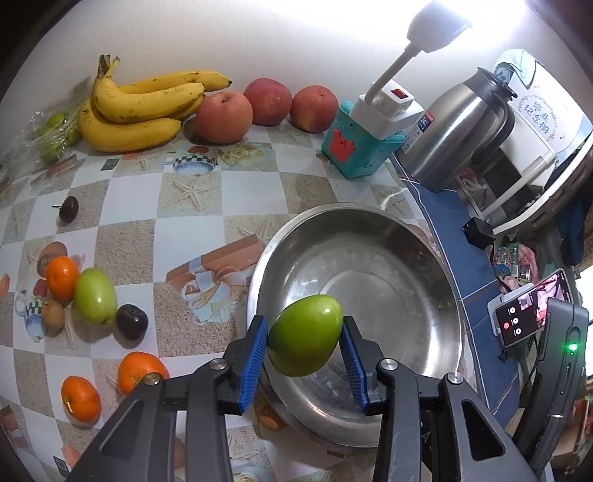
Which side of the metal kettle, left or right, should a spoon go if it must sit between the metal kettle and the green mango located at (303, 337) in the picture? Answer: left
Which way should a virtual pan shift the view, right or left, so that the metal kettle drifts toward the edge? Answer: left
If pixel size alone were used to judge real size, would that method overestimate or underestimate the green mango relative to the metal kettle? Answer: overestimate
